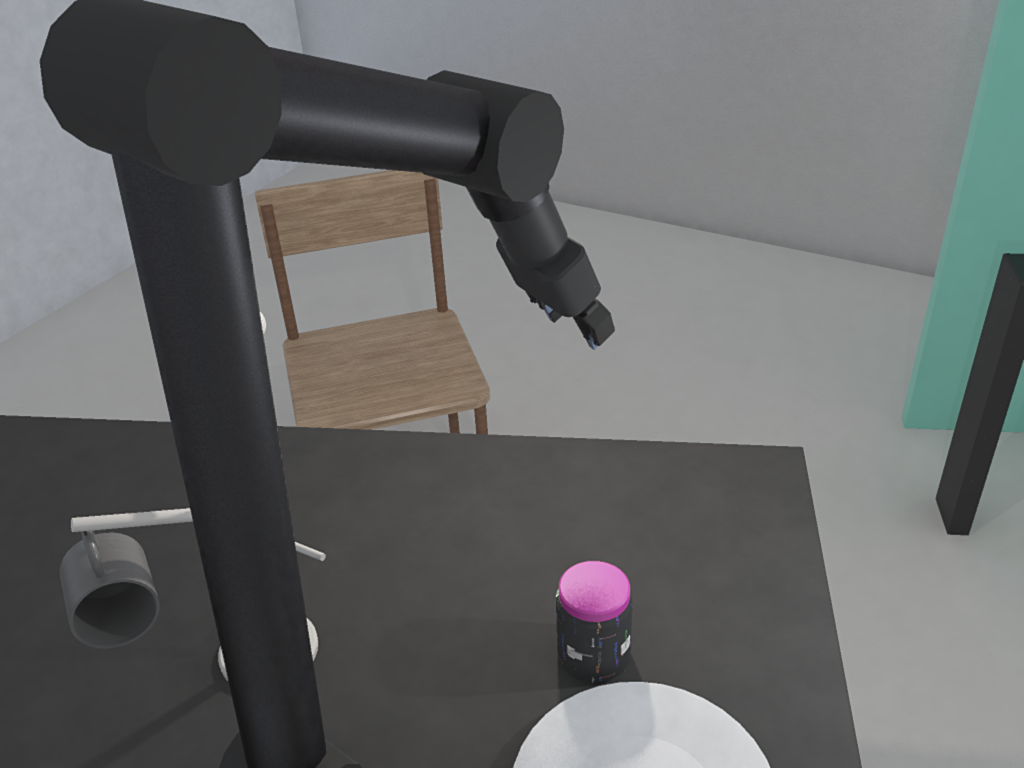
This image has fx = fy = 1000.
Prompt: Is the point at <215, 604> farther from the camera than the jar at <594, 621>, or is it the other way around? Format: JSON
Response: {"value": "jar at <594, 621>"}

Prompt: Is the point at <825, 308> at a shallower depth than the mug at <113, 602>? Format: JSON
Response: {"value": false}

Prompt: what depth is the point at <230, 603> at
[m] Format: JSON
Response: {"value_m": 0.748}

